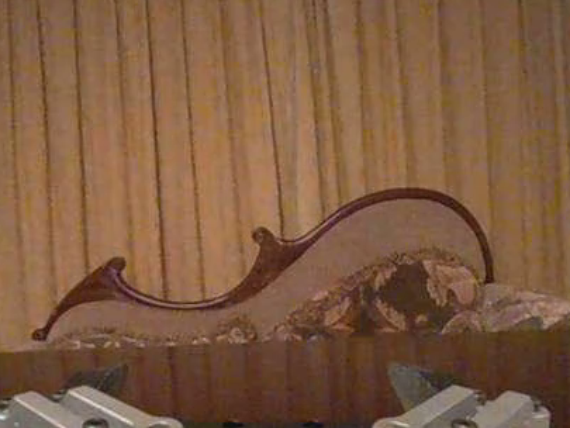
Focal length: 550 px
Could you estimate how far pixel column 166, row 134 is from the camera?
Answer: Close to 2.54 meters.
Could you estimate how far pixel column 197, row 217 is from the camera?
Answer: Close to 2.55 meters.
Could you estimate how far pixel column 10, row 320 is from the camera?
Answer: Close to 2.53 meters.
Could you estimate how far pixel column 300, row 82 is from the camera?
Answer: Close to 2.54 meters.
Could you estimate how far pixel column 168, row 16 is from the camera?
Answer: Close to 2.55 meters.
